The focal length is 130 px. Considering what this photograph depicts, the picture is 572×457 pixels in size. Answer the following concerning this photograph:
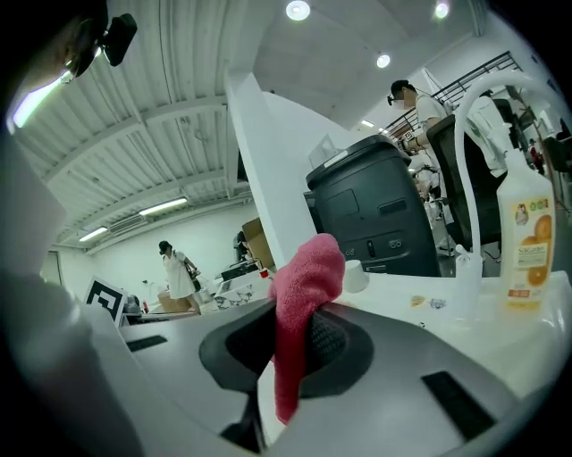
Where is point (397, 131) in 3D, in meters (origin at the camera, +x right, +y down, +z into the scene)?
(4.005, -3.672, 3.466)

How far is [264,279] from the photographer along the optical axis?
37.40 inches

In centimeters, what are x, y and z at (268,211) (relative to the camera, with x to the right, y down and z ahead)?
(-10.1, -10.2, 69.7)

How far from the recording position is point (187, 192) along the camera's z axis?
2.946 metres

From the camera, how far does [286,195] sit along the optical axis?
2.447ft

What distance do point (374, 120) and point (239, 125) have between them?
569.1 centimetres

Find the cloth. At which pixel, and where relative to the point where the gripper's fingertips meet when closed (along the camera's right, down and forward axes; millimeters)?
[302, 294], offset (17, -11, -22)

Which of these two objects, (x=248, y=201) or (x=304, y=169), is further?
(x=248, y=201)

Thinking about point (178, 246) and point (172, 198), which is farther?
point (178, 246)

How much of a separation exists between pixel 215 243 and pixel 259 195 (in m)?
3.620

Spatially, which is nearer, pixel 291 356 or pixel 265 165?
pixel 291 356

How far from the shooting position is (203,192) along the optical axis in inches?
129.76

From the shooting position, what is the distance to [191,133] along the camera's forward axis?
5.157ft

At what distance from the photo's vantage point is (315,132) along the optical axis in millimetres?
2422

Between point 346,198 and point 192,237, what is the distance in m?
4.246

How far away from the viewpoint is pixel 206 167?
2517mm

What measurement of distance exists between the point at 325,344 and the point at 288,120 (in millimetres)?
3164

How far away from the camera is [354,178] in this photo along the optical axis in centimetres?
60.6
